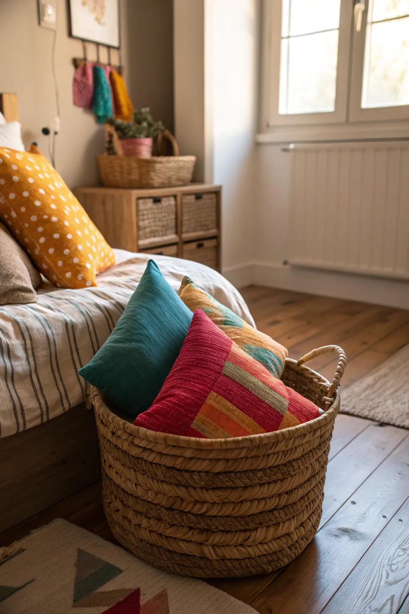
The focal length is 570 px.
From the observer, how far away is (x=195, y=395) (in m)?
1.03

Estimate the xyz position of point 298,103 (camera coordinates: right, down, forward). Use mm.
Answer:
(536, -1163, 3258)

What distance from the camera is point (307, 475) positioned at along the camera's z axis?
1105 mm

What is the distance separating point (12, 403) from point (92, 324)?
0.90ft

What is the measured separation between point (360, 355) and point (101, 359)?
1.47m

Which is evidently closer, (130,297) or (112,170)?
(130,297)

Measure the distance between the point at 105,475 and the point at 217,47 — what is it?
2537mm

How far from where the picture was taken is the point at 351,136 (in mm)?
3035

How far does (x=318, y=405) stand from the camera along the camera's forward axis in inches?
53.9

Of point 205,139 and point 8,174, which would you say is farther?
point 205,139

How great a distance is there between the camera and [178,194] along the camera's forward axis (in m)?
2.71

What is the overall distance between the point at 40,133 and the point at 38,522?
5.99ft

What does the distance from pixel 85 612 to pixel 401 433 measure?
108 centimetres

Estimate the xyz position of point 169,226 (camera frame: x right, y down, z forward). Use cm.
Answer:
(-17, -38, 270)

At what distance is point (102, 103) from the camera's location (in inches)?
108

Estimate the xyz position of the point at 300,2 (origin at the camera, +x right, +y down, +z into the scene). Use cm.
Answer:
(53, -167, 313)

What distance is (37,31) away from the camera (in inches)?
96.7

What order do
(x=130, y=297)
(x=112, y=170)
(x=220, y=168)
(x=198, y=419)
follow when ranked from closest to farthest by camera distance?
(x=198, y=419) → (x=130, y=297) → (x=112, y=170) → (x=220, y=168)

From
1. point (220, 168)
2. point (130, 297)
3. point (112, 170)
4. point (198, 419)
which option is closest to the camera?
point (198, 419)

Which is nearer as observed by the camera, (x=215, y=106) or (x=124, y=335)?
(x=124, y=335)

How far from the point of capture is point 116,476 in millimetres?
1135

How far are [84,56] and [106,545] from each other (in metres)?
2.29

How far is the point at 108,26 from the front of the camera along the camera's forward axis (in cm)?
279
